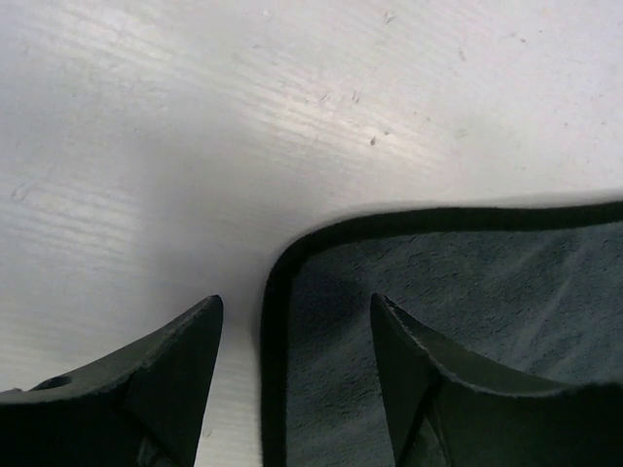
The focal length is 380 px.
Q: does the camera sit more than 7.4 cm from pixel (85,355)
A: yes
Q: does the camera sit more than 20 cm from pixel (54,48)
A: no
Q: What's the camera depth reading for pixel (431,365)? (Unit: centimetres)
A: Looking through the camera, pixel (431,365) is about 8.0 cm away.
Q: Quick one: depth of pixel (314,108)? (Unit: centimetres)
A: The depth of pixel (314,108) is 14.0 cm.
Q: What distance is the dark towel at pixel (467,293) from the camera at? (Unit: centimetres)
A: Relative to the camera, the dark towel at pixel (467,293) sits at a depth of 18.1 cm.
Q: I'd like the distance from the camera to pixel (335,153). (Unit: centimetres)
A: From the lens, pixel (335,153) is about 14.7 cm away.
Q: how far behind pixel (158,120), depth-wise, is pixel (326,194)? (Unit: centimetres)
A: The depth gap between pixel (158,120) and the farther pixel (326,194) is 2.3 cm.
